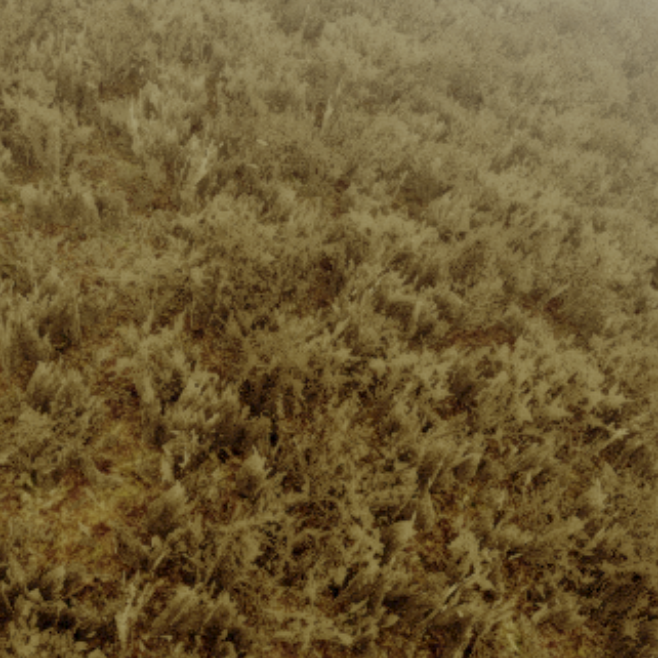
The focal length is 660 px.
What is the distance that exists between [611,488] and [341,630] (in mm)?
1898

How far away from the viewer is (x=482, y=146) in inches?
230

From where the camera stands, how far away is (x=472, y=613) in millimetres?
2999

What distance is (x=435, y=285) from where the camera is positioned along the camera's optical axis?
4622 mm

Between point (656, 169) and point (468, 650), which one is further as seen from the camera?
point (656, 169)

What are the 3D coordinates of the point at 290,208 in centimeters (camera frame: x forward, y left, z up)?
(450, 25, 83)

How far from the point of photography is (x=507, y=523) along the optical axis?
12.2ft

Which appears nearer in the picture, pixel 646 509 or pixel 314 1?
pixel 646 509

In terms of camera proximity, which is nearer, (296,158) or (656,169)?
(296,158)

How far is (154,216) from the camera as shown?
4199 mm

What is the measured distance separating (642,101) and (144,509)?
24.3 feet

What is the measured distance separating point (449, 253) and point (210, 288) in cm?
175

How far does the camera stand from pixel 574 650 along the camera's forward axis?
341 centimetres

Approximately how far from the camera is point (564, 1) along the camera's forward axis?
352 inches

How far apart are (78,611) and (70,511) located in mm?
532

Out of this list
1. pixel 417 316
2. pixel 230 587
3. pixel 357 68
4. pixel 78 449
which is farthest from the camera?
pixel 357 68

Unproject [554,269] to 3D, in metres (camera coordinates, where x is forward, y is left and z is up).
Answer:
(5.13, -1.82, 0.48)

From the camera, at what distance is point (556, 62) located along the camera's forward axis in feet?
23.4

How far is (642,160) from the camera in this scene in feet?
21.0

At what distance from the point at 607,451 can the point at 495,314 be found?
128cm

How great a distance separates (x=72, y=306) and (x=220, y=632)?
1729mm

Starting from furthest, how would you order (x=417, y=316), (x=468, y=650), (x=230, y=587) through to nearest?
1. (x=417, y=316)
2. (x=468, y=650)
3. (x=230, y=587)

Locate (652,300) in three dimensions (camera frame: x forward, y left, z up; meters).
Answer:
(5.37, -2.76, 0.24)
